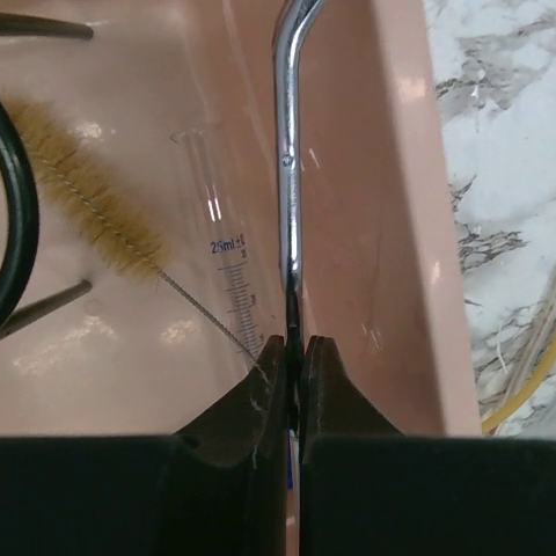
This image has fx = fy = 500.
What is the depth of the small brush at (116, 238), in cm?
22.4
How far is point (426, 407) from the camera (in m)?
0.14
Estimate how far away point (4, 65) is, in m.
0.19
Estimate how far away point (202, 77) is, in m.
0.21
